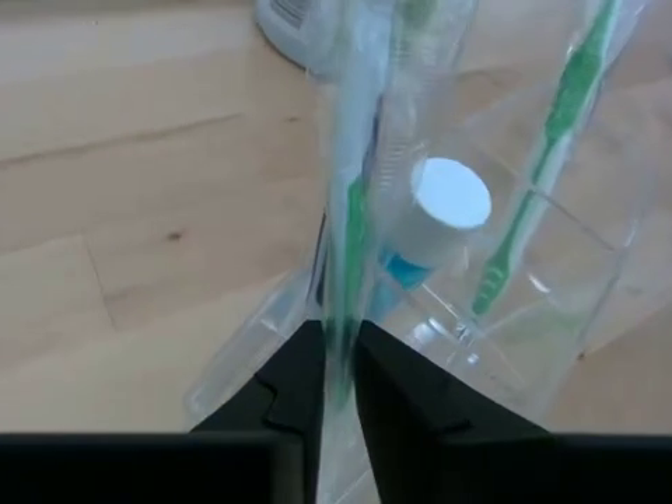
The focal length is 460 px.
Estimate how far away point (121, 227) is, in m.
0.196
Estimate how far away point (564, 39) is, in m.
0.360
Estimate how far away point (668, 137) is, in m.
0.325
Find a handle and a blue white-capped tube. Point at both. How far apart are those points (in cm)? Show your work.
Handle: at (340, 329), depth ≈ 10.0 cm
Blue white-capped tube: at (443, 210), depth ≈ 11.1 cm
Difference in the image plane ≈ 3.8 cm
Depth difference = 11.1 - 10.0 = 1.1 cm
Straight-line distance = sqrt(difference in the image plane^2 + depth difference^2) = sqrt(3.8^2 + 1.1^2) = 4.0 cm
